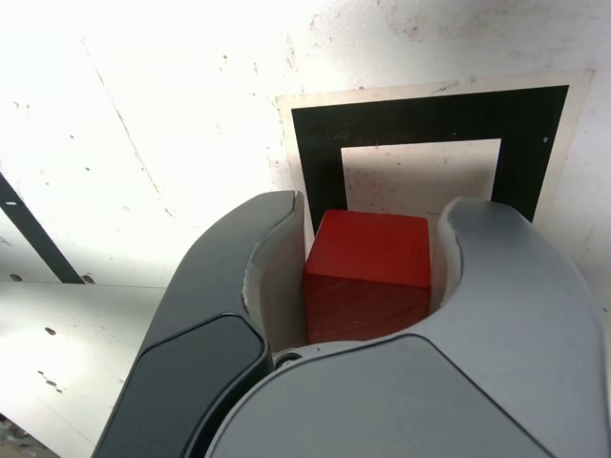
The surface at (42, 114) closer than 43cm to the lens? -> Yes
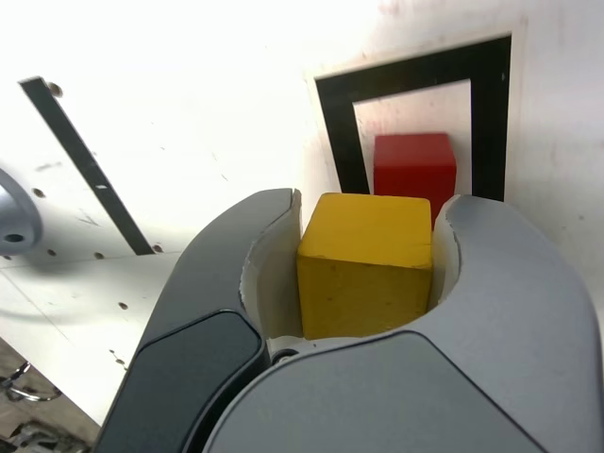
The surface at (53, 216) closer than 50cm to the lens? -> Yes
